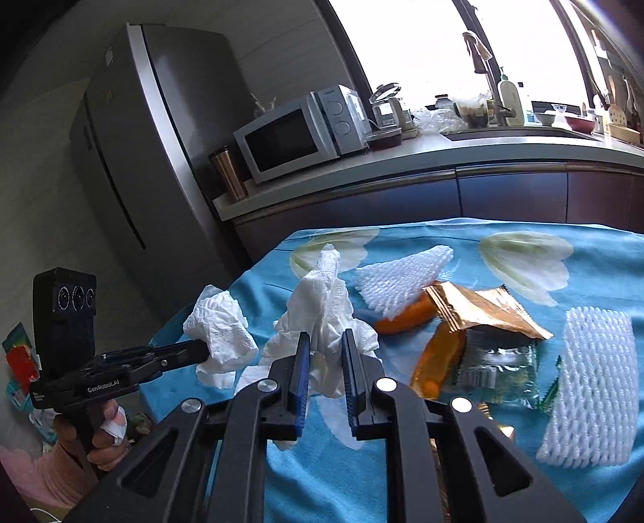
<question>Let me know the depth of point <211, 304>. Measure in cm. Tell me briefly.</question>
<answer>Point <211, 304> lies at roughly 19.6 centimeters from the camera.</answer>
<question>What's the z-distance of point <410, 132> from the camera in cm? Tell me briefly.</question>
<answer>Along the camera's viewing axis, point <410, 132> is 78.1 centimeters out.</answer>
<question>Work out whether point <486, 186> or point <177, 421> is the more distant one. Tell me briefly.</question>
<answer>Between point <486, 186> and point <177, 421>, the more distant from the lens is point <486, 186>.</answer>
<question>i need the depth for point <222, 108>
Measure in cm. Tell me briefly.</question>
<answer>The z-distance from the camera to point <222, 108> is 80.4 centimeters.</answer>
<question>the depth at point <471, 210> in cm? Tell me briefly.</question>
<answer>Point <471, 210> appears at a camera distance of 52.4 centimeters.</answer>
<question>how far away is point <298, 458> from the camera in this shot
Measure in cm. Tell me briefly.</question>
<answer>The range from the camera to point <298, 458> is 15.3 centimeters.</answer>
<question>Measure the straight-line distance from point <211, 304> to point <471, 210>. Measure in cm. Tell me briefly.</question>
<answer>The estimated distance from point <471, 210> to point <211, 304> is 60.2 centimeters.</answer>
